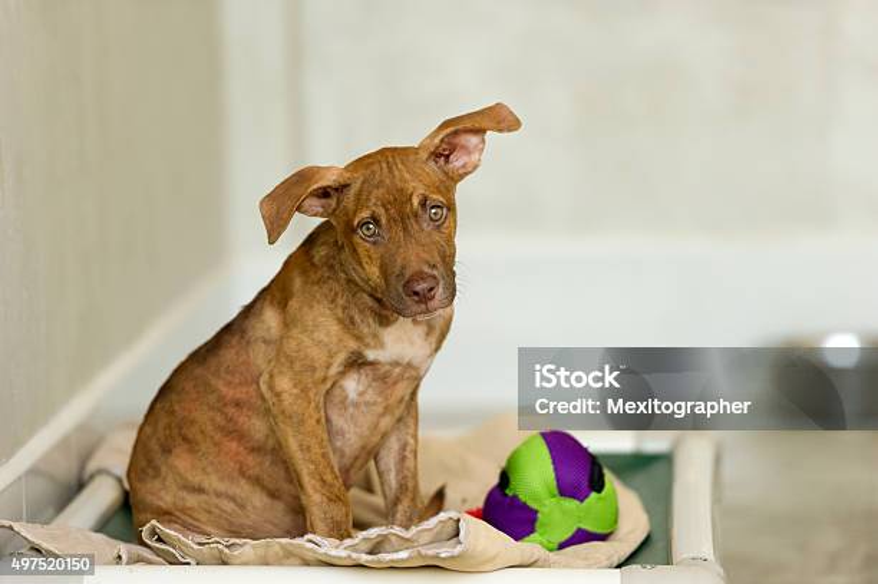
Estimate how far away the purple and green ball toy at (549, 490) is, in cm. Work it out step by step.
Endpoints: (481, 506), (619, 505)
Physical size ≈ 23.8 cm
Size in the image = √((619 - 481)² + (506 - 505)²) = 138 px
Focal length ≈ 1370 px
Distance = focal length · physical size / size in the image = 1370 · 23.8 / 138 = 236.3 cm
